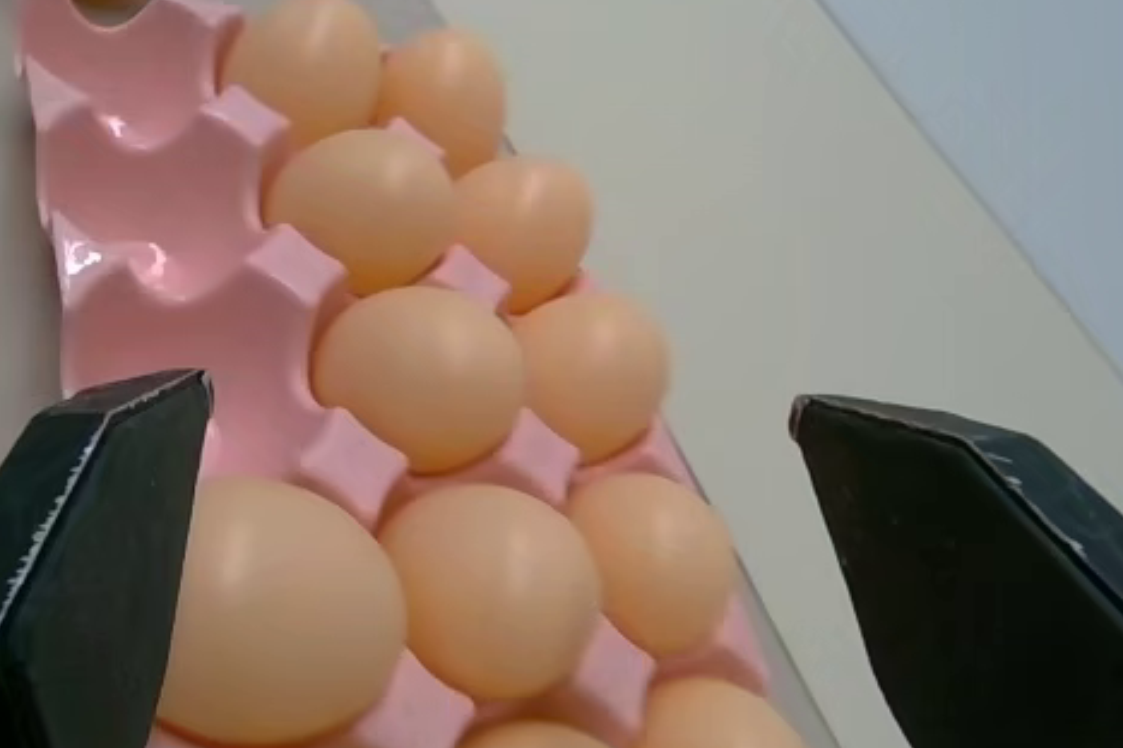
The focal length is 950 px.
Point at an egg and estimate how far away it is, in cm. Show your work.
Position in the image: (275, 612)
Edge pixels: (269, 745), (314, 494)
Apparent span = sqrt((314 - 269)**2 + (745 - 494)**2) = 255 px
Physical span ~ 3.7 cm
Distance = focal length * physical span / apparent span = 950 * 3.7 / 255 = 13.8 cm
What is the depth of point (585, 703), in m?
0.172
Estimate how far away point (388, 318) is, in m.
0.191
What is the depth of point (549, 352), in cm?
21.8
